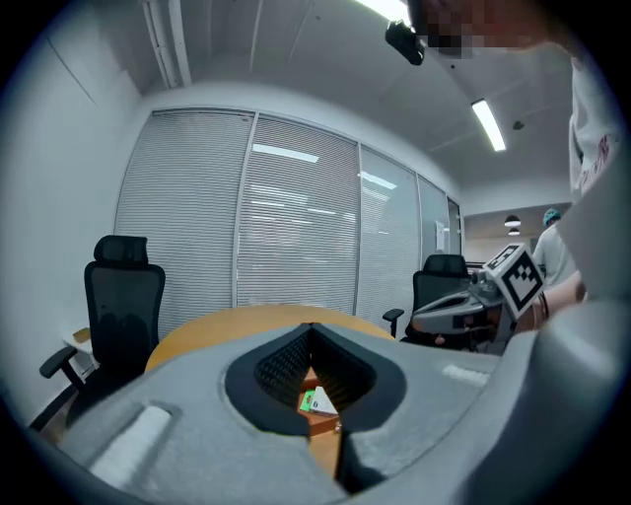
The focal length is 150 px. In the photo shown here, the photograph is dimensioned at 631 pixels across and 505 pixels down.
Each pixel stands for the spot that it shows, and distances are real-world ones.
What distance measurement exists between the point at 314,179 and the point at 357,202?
1.642 ft

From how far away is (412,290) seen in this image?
5.873 feet

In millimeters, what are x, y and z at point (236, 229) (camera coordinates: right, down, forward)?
(-580, -160, 1015)

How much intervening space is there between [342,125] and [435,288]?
6.316 feet

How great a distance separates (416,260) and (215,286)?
2.313 meters

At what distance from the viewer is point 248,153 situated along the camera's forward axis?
1.042 metres

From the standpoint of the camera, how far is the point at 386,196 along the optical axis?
1614 mm

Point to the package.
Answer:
(318, 401)

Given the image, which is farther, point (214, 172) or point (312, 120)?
point (312, 120)

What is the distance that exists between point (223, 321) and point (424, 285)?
147.0 cm

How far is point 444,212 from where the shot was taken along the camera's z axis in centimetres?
222.1

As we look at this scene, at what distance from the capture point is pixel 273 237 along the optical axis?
3.728 ft

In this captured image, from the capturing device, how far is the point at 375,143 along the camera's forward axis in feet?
5.220

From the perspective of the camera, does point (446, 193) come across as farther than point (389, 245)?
Yes

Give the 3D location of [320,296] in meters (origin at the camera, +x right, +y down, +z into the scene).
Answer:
(0.054, 0.404, 1.285)

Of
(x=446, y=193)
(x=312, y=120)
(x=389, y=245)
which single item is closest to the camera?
(x=312, y=120)

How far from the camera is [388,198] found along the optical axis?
162.4 cm

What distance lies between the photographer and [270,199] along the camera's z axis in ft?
3.693
